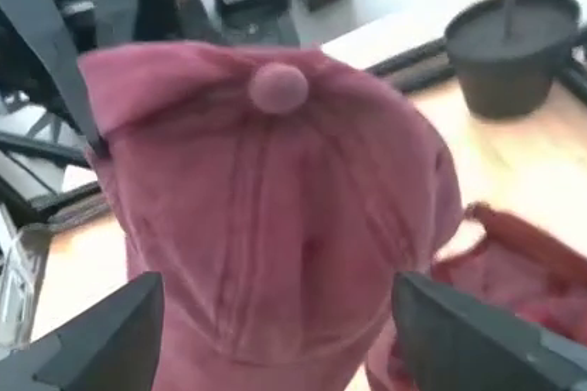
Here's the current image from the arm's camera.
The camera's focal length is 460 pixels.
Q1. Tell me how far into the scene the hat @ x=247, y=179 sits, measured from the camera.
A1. roughly 14.2 cm

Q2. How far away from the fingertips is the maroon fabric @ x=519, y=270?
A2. roughly 39.5 cm

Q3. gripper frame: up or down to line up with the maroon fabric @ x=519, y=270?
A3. down

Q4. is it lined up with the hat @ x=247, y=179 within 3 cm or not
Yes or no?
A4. yes

